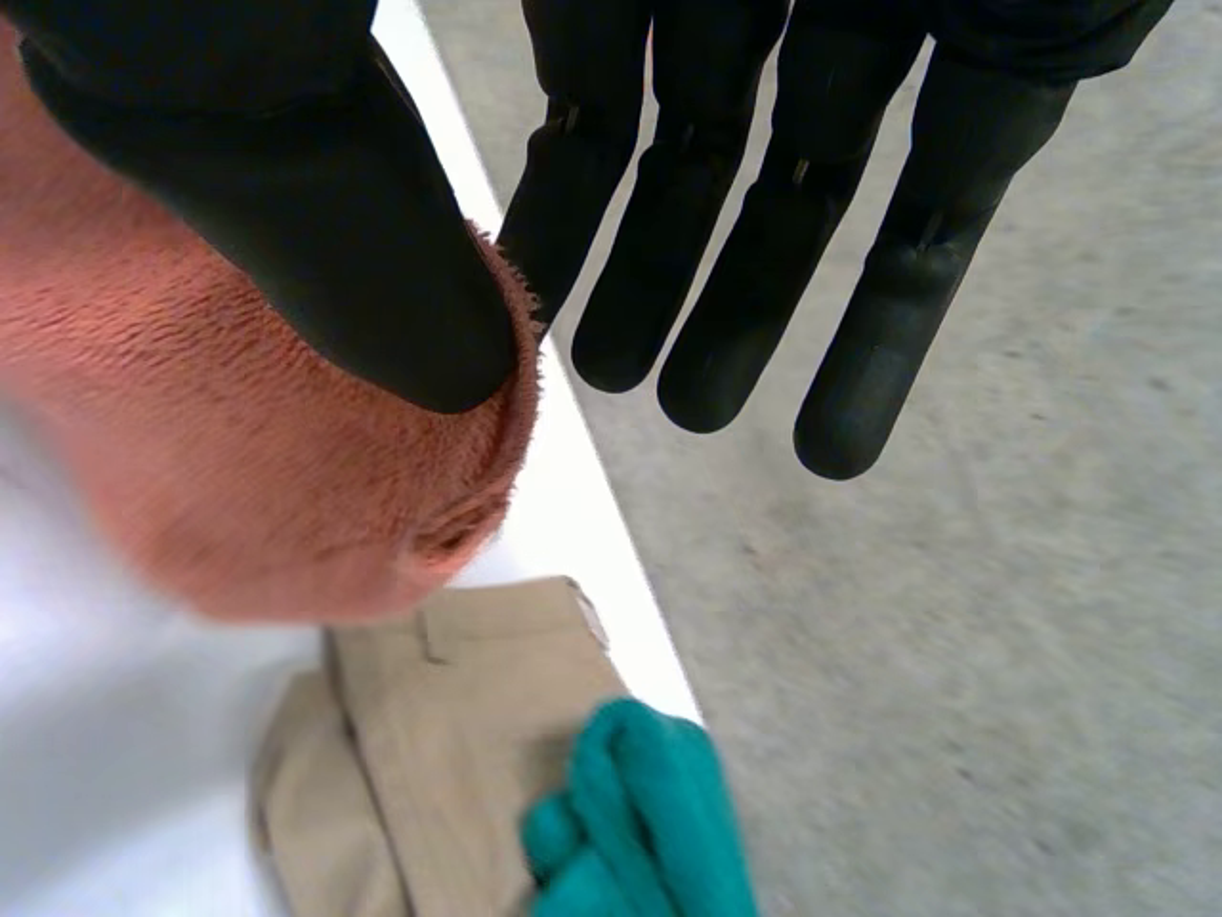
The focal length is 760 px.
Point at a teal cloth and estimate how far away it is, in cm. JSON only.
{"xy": [642, 812], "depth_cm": 30.4}
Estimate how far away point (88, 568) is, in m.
0.325
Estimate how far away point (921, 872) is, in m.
0.651
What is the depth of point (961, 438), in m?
0.594
